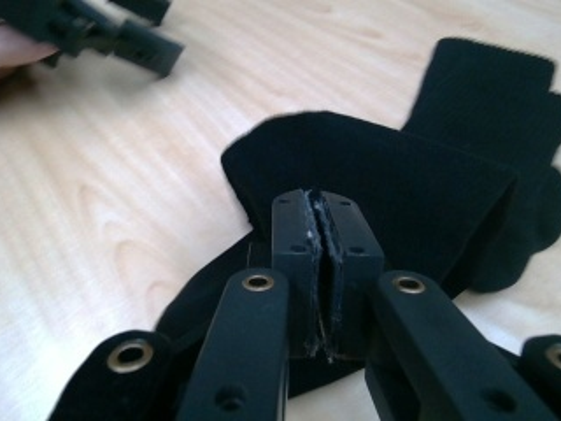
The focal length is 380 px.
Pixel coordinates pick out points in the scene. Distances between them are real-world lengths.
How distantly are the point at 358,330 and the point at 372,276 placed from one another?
13 mm

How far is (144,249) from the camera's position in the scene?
18.5 centimetres

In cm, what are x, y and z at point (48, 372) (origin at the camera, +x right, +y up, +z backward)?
(-9.5, -6.6, -15.5)

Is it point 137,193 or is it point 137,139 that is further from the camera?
point 137,139

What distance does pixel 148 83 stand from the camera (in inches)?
10.05

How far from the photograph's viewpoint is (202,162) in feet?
0.704

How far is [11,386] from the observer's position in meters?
0.152

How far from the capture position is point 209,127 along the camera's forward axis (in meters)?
0.230

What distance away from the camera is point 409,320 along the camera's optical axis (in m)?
0.064

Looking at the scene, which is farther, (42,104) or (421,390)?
(42,104)

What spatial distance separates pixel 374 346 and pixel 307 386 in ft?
0.222

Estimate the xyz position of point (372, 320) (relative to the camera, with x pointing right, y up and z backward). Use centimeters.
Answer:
(1.9, -2.3, -7.9)

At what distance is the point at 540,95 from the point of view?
9.02 inches

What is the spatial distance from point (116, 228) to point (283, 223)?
0.129m

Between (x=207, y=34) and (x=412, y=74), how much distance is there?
0.152 meters

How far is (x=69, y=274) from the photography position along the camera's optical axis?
0.179 metres

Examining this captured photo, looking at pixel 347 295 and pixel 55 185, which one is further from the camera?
pixel 55 185

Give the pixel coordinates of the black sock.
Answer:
(398, 176)
